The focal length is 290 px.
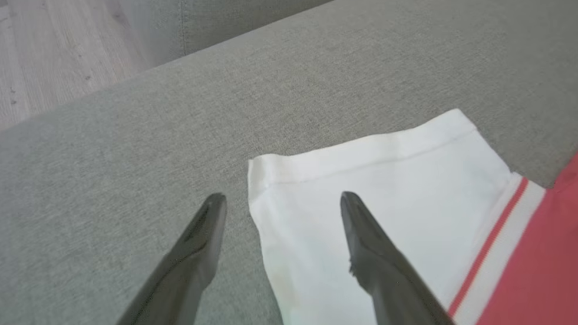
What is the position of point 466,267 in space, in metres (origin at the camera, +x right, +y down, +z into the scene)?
(0.088, 0.052, 0.139)

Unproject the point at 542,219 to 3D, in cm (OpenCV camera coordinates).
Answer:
(14.0, 3.1, 15.5)

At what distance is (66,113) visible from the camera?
0.192 meters

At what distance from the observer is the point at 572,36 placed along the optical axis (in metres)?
0.239

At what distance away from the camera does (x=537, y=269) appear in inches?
5.52

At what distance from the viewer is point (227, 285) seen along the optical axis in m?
0.132

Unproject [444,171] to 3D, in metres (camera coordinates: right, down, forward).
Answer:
(0.088, 0.005, 0.164)

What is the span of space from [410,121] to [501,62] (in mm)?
99

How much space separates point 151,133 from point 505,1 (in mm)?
315

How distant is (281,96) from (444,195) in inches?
4.45

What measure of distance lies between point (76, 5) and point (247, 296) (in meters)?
0.927

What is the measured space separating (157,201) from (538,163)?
22.5cm

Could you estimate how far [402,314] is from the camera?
61 mm

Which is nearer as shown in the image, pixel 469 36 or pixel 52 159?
pixel 52 159

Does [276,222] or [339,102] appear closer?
[276,222]

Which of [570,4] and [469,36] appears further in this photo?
[570,4]

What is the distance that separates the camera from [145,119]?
181 mm

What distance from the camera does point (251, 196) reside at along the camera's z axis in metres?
0.153

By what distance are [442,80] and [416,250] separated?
0.124 metres

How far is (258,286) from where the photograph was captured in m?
0.133

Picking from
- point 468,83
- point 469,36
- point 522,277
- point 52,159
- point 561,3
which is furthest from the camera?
point 561,3

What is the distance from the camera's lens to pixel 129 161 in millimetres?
162

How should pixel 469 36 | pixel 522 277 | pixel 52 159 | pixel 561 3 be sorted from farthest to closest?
1. pixel 561 3
2. pixel 469 36
3. pixel 52 159
4. pixel 522 277
